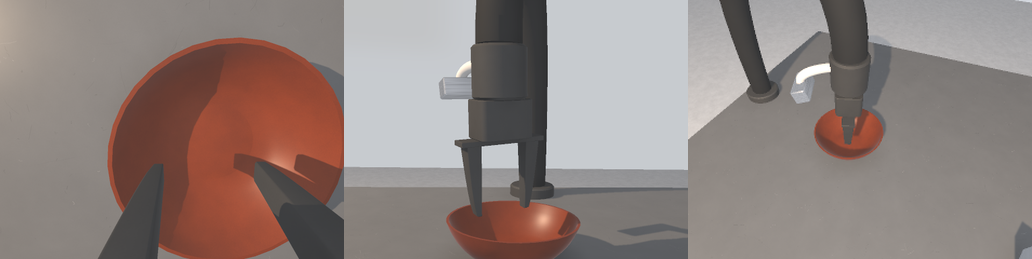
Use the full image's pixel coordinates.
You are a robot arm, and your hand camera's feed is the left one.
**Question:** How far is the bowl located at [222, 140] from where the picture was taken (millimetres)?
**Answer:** 200mm.

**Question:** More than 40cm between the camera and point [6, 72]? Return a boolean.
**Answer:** False

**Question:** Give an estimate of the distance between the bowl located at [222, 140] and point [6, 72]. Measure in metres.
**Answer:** 0.180m.

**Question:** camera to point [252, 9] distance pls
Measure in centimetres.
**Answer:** 17.5cm.

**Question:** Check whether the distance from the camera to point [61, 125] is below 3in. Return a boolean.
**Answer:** False

